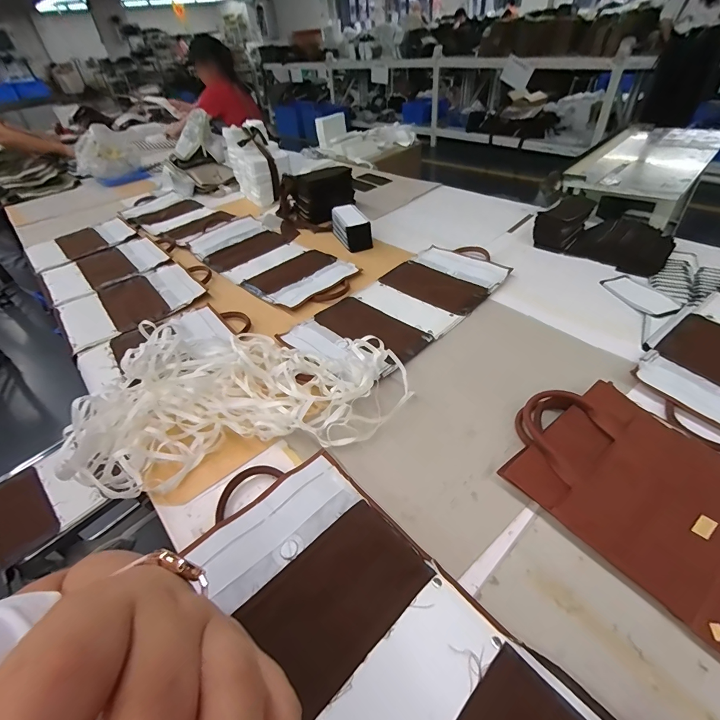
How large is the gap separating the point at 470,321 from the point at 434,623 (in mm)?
538

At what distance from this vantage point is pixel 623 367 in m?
0.61

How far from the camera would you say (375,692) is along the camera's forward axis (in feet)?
1.13

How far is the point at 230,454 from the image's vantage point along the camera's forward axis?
22.04 inches

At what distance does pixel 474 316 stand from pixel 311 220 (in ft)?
2.30

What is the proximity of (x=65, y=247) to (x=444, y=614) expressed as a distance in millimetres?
1497

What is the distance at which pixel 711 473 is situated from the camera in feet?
1.53

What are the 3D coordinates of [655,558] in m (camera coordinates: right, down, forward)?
(0.319, 0.215, 0.400)

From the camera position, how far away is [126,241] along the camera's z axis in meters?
1.20

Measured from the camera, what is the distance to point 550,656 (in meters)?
0.35

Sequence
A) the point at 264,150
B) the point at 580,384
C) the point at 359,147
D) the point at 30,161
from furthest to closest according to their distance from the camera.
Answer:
1. the point at 30,161
2. the point at 359,147
3. the point at 264,150
4. the point at 580,384

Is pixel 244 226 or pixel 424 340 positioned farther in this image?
pixel 244 226

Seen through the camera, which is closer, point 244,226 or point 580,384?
point 580,384

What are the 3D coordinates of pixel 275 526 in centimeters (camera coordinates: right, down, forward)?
(-10.6, 20.9, 46.5)

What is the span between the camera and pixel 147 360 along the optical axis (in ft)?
2.09

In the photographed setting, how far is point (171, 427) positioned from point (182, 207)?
1126mm

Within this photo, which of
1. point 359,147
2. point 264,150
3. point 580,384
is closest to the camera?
point 580,384

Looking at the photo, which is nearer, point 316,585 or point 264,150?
point 316,585

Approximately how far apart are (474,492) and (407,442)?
114mm

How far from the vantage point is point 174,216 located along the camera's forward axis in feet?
4.41

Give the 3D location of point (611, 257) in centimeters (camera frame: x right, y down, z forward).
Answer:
(59.6, -24.3, 87.8)

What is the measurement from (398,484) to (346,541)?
0.341 feet

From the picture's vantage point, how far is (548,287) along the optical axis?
0.82 metres
